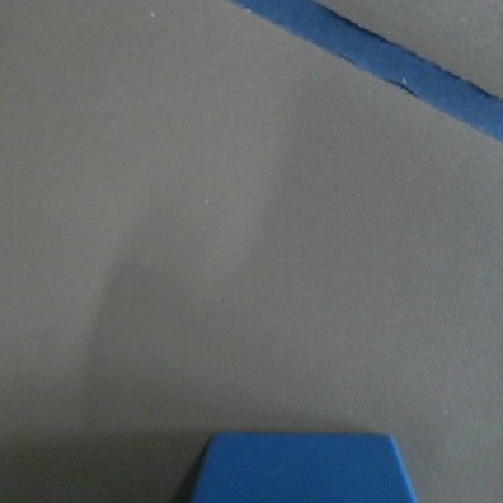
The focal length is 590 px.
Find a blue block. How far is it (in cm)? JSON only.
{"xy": [272, 492], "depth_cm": 13.3}
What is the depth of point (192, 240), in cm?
16.4
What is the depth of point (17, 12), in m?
0.159
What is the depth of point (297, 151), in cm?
16.1
